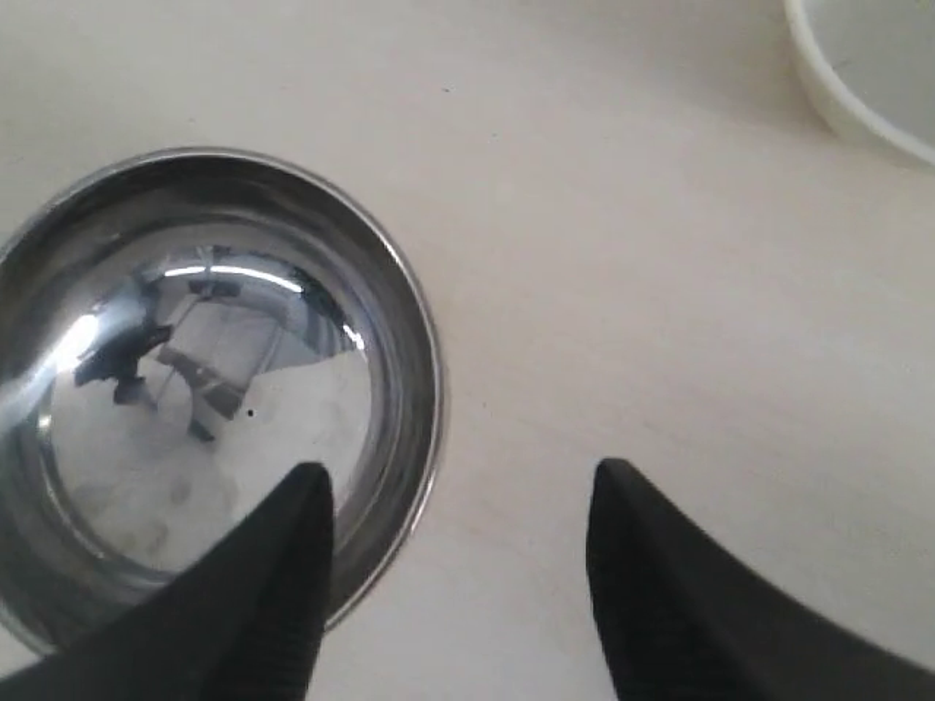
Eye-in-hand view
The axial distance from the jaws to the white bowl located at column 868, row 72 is 153 mm.
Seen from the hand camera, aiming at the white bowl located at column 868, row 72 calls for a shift up.
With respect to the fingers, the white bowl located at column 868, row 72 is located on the right.
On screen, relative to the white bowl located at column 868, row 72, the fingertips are lower.
